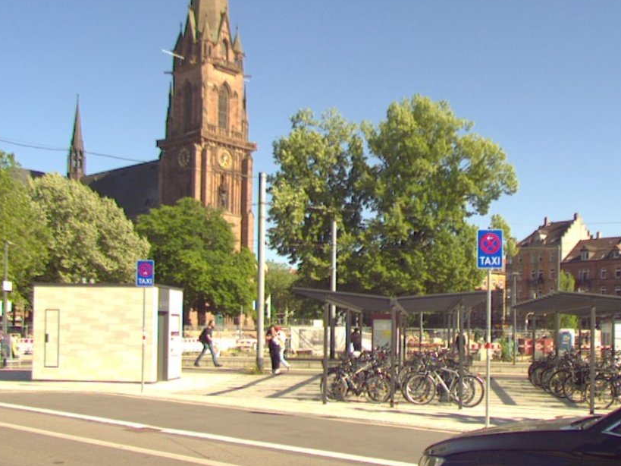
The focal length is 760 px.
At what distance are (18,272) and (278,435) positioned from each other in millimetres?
59698

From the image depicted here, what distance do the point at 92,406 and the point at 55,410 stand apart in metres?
0.79

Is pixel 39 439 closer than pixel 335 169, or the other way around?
pixel 39 439

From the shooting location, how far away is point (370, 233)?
193ft

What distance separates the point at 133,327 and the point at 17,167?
5180 cm

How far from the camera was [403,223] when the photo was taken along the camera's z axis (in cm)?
5914

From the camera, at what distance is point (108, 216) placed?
258 ft

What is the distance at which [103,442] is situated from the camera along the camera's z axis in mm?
10581

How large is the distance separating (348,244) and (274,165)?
30.9ft

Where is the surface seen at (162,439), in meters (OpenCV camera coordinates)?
(-2.23, 3.01, 11.26)

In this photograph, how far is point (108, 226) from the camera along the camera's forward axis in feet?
248

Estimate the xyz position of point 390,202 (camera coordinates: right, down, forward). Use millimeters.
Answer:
(6245, -2285, 59470)

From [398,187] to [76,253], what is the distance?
111 ft

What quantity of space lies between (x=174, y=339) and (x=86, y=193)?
181ft

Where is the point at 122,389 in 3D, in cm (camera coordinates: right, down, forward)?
(-517, 420, 2077)

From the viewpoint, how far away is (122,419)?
45.3 ft

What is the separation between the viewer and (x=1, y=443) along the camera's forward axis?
409 inches

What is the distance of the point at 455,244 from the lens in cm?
5917

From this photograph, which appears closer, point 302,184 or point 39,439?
point 39,439

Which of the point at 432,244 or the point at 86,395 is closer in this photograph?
the point at 86,395

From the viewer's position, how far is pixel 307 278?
2459 inches

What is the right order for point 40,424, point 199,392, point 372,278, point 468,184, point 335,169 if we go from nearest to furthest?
point 40,424
point 199,392
point 468,184
point 372,278
point 335,169

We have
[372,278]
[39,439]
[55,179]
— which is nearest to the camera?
[39,439]
